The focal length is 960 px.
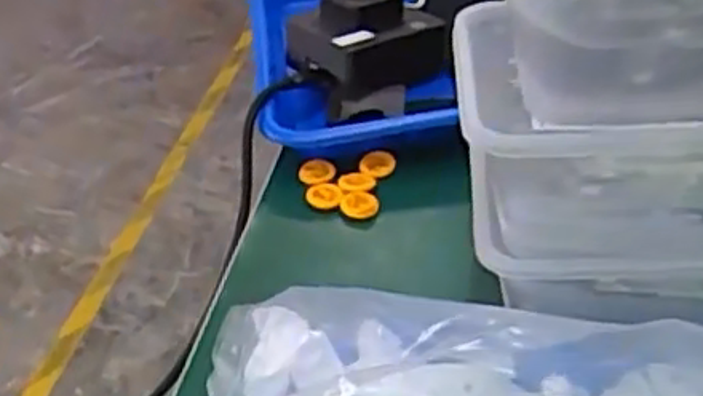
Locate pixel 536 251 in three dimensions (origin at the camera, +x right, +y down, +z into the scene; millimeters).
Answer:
(70, 20, 365)

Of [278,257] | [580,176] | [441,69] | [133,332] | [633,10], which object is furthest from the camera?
[133,332]

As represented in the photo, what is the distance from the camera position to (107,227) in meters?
1.64

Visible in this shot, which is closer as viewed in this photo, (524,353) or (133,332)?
(524,353)

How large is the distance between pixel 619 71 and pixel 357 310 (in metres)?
0.13

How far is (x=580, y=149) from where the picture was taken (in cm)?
32.6

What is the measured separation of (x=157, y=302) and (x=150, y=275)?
59mm

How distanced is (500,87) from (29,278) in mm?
1331

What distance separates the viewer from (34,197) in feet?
5.65

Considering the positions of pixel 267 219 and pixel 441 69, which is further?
pixel 441 69

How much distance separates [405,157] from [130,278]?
1062 millimetres

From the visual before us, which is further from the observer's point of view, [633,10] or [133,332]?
[133,332]

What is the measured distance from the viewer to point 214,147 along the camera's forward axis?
1.76m

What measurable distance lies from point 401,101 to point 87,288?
1.10 metres

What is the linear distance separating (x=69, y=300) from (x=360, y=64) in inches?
42.79

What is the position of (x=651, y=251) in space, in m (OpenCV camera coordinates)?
(0.112, 0.020, 0.359)

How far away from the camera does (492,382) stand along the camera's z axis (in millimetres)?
348

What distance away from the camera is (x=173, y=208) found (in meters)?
1.67

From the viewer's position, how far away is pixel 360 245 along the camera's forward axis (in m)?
0.49

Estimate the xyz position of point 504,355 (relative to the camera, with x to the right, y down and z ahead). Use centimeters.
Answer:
(5.6, 5.8, 35.0)

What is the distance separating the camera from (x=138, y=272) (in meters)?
1.52

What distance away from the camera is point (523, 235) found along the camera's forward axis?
36.2cm

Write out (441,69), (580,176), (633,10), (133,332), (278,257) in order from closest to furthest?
1. (633,10)
2. (580,176)
3. (278,257)
4. (441,69)
5. (133,332)
